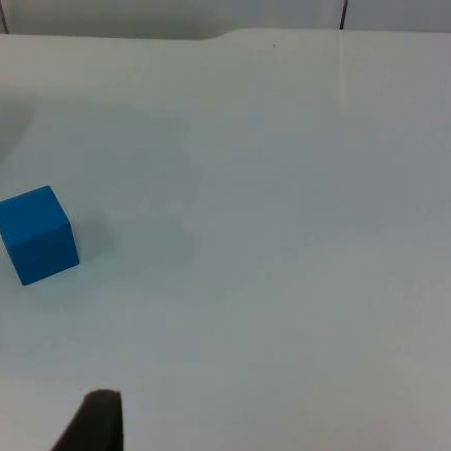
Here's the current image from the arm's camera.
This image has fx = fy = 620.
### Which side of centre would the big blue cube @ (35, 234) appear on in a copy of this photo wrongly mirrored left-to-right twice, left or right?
Left.

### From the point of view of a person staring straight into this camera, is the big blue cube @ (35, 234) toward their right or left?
Right.

